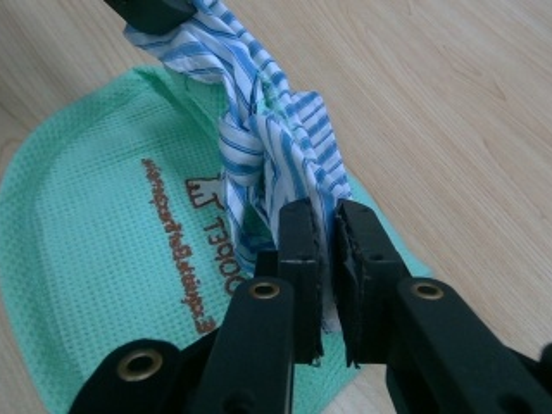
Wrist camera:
<question>Can you tell if the surface at (359, 75) is more than 0.5 metres away from the camera? (Y/N)</question>
<answer>N.</answer>
<question>Distance of the surface at (306, 19) from the lens?</question>
<answer>Around 0.258 metres.</answer>
<question>How much more distant than the surface at (135, 242) is the surface at (442, 199)?</question>
<answer>Around 0.039 metres.</answer>
<question>How far off is the surface at (107, 59) from whoever took this picture?</question>
<answer>Around 0.207 metres.</answer>
<question>Estimate depth: the surface at (45, 371).</question>
<answer>Around 0.131 metres.</answer>
